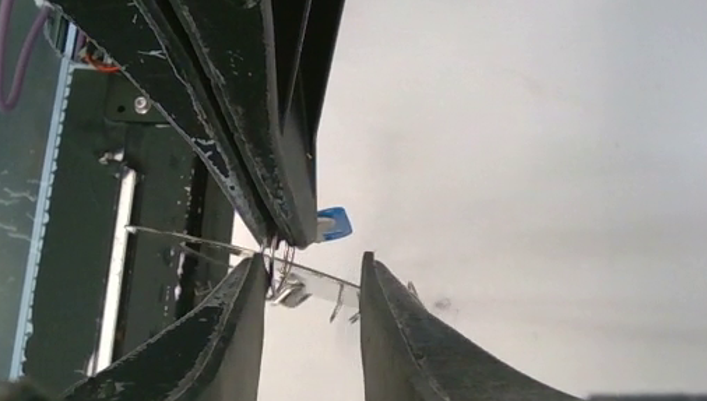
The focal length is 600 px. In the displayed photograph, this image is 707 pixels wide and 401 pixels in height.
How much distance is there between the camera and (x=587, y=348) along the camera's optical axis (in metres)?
0.440

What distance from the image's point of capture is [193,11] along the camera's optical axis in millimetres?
104

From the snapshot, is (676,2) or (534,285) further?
(676,2)

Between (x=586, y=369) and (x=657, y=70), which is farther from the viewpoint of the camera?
(x=657, y=70)

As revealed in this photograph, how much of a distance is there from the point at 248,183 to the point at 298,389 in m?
0.334

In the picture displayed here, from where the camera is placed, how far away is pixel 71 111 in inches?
19.26

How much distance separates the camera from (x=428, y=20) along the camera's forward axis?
19.63 inches

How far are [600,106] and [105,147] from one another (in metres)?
0.394

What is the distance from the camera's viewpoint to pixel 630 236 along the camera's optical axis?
1.494ft

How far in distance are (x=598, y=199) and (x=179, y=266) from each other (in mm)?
323

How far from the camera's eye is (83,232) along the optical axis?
1.533 ft

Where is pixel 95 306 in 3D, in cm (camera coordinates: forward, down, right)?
(45.5, 8.2, -20.1)

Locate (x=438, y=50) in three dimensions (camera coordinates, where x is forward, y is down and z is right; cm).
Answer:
(49.2, -12.1, 6.7)

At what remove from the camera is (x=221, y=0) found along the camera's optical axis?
0.103 meters

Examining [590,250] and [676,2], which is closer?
[590,250]

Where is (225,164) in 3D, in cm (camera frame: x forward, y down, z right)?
(13.6, -0.8, -2.9)

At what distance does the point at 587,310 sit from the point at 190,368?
416 mm

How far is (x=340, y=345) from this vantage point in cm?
44.8

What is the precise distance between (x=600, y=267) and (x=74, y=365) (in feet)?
1.314

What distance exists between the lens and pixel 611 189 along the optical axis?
463mm

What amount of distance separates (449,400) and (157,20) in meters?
0.082
